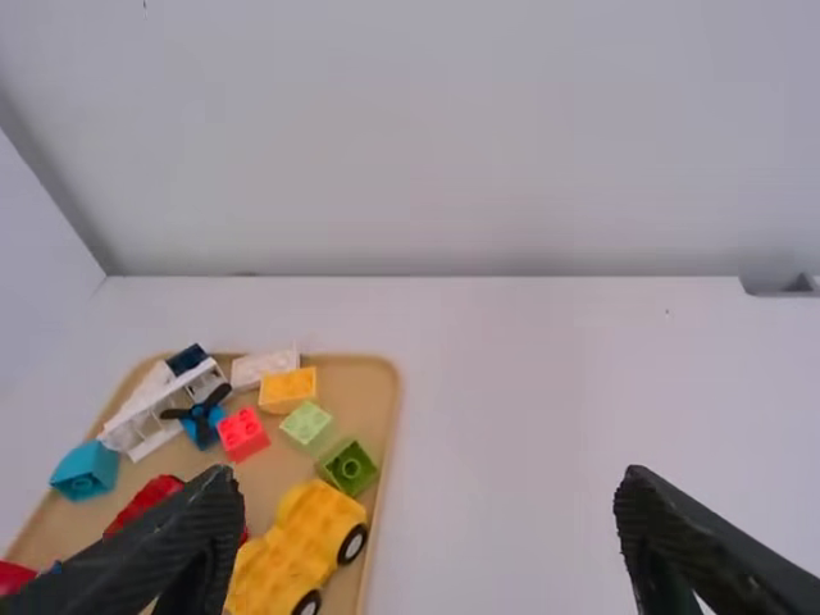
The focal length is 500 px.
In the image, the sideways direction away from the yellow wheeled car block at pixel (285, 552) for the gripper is right.
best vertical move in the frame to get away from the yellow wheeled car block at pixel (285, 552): up
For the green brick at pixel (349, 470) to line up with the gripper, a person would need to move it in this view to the right.
